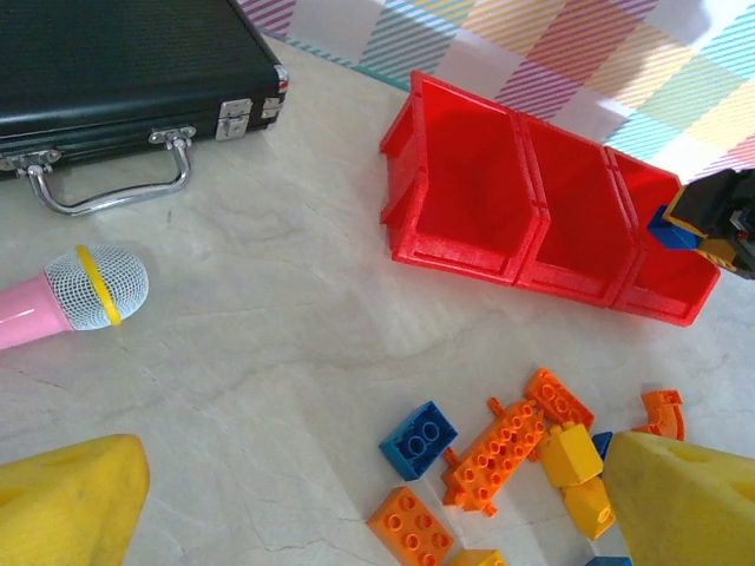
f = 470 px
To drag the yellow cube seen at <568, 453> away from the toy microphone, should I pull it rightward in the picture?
yes

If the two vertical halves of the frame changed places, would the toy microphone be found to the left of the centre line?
no

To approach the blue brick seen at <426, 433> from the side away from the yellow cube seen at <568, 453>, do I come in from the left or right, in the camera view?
left

